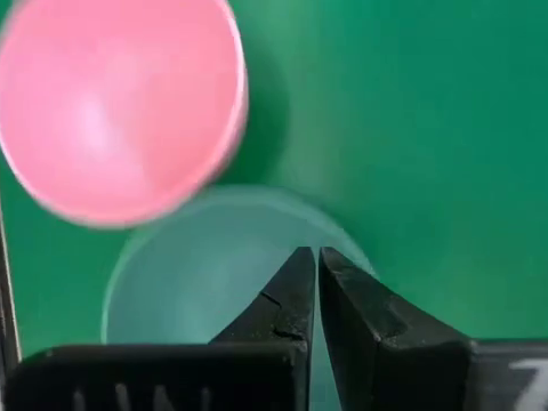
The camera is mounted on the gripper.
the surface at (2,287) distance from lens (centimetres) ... 29.9
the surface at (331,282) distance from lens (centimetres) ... 8.6
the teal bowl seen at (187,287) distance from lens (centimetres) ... 25.0
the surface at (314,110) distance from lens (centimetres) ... 24.6
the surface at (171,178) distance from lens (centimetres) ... 24.3
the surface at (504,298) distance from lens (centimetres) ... 21.4
